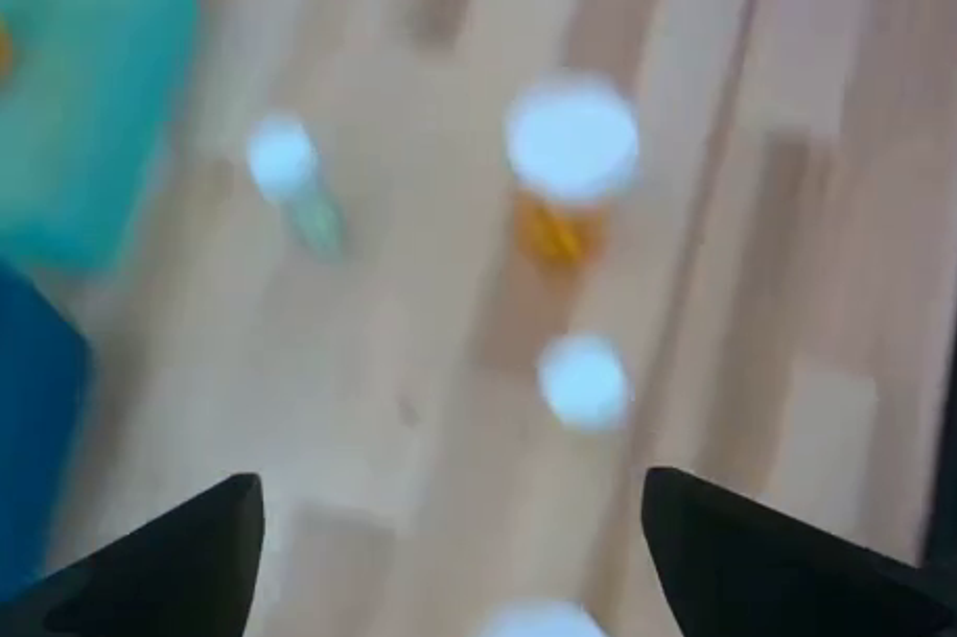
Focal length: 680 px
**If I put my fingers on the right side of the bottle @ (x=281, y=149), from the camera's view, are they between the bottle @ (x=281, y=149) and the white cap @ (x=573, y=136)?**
yes

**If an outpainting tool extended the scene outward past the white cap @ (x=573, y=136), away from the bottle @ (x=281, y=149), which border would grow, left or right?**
right

